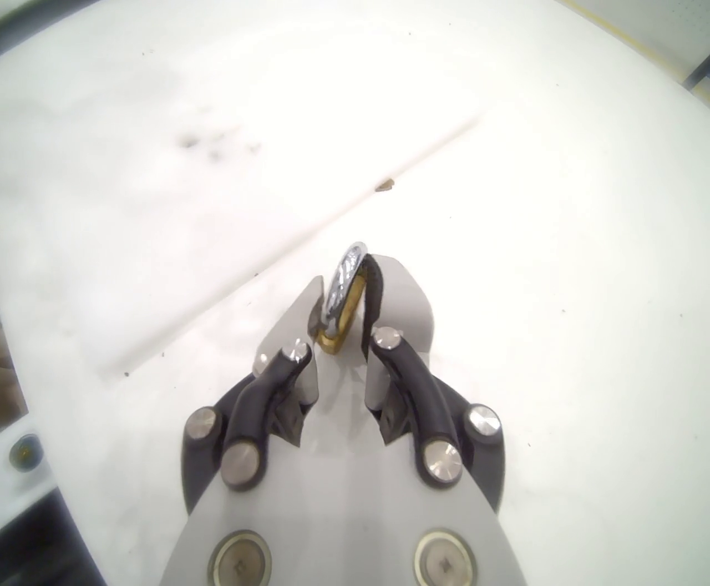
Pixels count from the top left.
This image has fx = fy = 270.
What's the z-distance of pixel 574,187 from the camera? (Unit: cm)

About 18.3 cm from the camera.

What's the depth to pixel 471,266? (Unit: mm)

I'd say 159 mm.

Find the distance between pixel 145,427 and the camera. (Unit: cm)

I'd estimate 12.6 cm.

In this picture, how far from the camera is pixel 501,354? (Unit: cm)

Around 14.2 cm.

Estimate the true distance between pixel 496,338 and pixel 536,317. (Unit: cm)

Roughly 2.9 cm.

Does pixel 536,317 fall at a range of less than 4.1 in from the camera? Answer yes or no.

No.

